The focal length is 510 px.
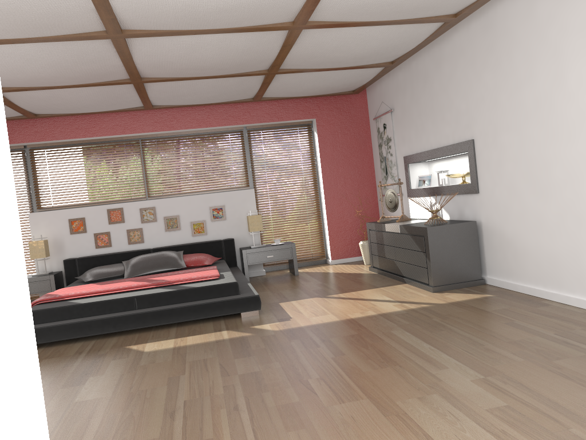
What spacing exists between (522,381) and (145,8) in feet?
10.2

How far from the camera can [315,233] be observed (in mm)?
7451

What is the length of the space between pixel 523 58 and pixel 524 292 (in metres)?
1.89

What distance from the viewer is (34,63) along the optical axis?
410 centimetres

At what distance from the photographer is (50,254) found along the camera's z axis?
21.3 feet

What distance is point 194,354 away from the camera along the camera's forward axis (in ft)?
11.7

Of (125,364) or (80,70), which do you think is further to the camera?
(80,70)

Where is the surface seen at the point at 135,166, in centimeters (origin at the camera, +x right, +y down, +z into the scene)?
(-215, -73, 695)

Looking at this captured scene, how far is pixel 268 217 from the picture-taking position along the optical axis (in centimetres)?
732

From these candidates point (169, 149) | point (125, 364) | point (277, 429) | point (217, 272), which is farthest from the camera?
point (169, 149)

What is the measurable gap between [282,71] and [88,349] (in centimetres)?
331

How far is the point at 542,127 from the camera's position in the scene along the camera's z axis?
3.83 meters

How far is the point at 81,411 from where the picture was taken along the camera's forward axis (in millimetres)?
2735

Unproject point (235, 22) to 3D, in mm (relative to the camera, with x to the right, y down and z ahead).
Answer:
(-427, -1463, 3765)

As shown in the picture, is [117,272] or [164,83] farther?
[117,272]

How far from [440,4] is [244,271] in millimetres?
3942

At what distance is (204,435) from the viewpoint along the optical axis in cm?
228

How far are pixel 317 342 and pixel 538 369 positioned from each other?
1.42 metres

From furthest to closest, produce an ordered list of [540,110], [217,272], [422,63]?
[422,63] → [217,272] → [540,110]

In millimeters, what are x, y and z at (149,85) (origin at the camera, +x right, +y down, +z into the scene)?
(-1532, -1434, 5424)

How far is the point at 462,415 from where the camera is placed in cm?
219

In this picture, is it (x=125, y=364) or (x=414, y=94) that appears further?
(x=414, y=94)

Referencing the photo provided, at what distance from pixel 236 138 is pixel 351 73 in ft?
6.95
